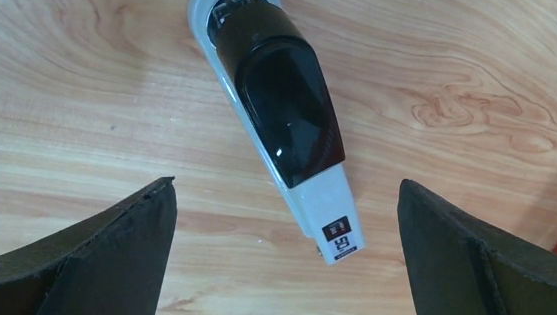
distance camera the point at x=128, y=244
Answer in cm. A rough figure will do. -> 11 cm
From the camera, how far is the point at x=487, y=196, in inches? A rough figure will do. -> 12 in
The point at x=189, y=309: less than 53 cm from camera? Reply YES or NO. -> YES
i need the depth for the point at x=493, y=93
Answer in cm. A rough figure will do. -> 25 cm
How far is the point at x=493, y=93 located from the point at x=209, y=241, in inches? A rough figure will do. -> 7 in
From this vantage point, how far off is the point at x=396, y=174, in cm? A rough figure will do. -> 26 cm
